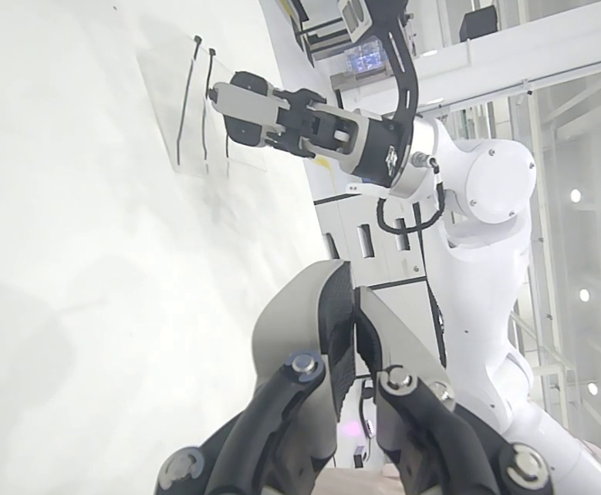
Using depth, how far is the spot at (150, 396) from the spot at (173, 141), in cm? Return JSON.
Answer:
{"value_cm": 20.9}
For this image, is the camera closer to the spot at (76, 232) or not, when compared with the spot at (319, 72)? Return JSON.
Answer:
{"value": true}
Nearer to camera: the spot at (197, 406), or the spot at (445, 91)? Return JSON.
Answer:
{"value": "spot at (197, 406)"}
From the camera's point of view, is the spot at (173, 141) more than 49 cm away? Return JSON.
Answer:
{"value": false}
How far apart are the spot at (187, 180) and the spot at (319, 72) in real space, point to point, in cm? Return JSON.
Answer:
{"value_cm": 388.7}
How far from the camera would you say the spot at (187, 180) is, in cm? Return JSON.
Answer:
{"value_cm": 33.0}
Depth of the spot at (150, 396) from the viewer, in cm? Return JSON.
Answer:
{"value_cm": 24.0}
